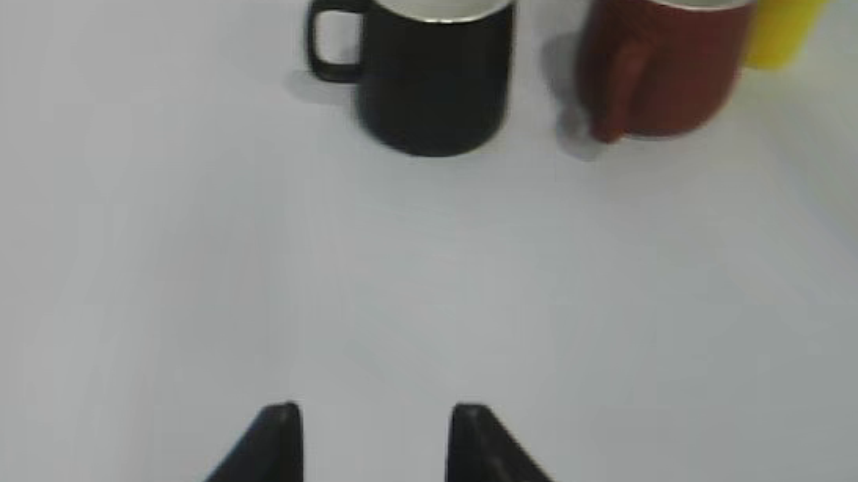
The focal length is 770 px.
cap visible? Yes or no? No.
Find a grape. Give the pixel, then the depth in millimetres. I'd need a view that shows the grape, and this one doesn't.
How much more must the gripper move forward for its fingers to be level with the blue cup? I can't spot any blue cup.
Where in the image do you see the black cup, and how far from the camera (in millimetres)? <431, 44>, 386 mm
